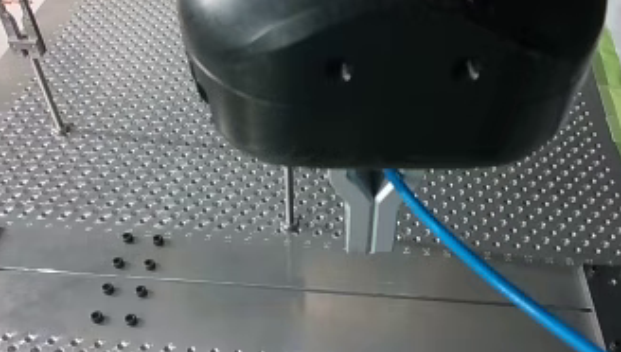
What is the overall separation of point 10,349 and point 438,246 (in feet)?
1.31

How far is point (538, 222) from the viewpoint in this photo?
1.956 feet

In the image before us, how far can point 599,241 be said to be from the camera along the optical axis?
1.899ft

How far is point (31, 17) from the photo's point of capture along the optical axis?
572 mm

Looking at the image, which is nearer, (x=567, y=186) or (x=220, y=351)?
(x=220, y=351)

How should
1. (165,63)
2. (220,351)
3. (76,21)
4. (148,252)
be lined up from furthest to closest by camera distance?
(76,21)
(165,63)
(148,252)
(220,351)

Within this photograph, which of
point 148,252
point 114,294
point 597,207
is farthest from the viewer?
point 597,207

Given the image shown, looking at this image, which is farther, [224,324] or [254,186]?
[254,186]

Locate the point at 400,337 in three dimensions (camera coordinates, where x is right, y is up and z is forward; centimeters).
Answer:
(7.9, -14.3, 50.0)

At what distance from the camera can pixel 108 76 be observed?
76.7cm

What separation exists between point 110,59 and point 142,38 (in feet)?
0.20

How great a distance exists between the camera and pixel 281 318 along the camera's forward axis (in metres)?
0.51

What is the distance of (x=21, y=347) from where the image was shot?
49.3cm

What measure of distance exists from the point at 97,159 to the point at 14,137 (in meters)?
0.11

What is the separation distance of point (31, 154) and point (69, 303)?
21.8 centimetres

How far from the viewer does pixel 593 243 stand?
577 mm

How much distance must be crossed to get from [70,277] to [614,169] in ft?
1.94

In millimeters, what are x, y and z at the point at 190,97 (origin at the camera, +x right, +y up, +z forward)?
(-151, 99, 737)

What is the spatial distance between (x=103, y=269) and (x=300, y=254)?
18.8 centimetres

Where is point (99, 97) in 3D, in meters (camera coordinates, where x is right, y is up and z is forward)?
(-0.264, 0.098, 0.735)

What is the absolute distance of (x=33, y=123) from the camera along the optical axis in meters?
0.70

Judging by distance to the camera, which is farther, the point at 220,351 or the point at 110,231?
the point at 110,231

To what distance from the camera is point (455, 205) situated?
24.12 inches
